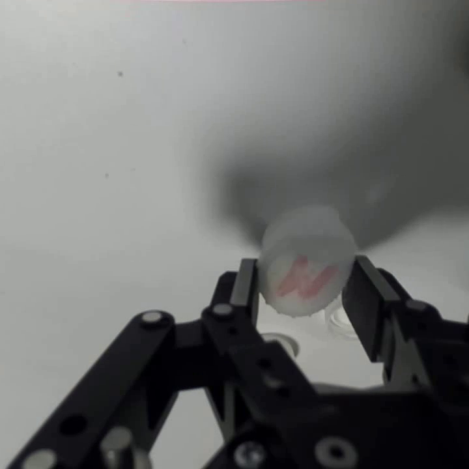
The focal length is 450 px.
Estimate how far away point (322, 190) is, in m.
0.166
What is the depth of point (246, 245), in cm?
18.3
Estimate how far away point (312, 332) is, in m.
0.220
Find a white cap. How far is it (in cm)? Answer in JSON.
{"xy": [307, 251], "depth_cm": 15.6}
